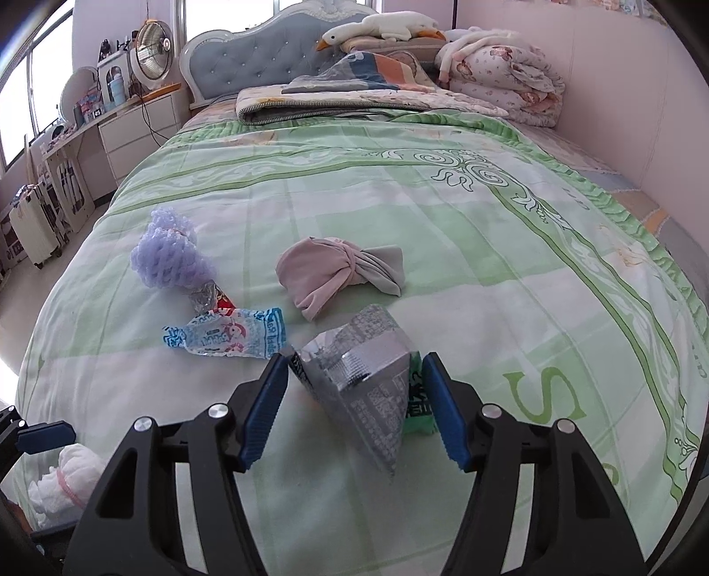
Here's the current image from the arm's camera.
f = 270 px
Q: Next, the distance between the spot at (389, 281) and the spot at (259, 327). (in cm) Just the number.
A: 8.7
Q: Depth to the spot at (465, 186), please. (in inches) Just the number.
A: 12.3
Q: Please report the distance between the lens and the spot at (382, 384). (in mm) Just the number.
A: 97
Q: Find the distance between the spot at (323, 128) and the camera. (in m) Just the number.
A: 0.474
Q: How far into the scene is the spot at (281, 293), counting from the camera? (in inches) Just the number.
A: 7.1
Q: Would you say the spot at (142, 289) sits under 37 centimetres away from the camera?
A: yes
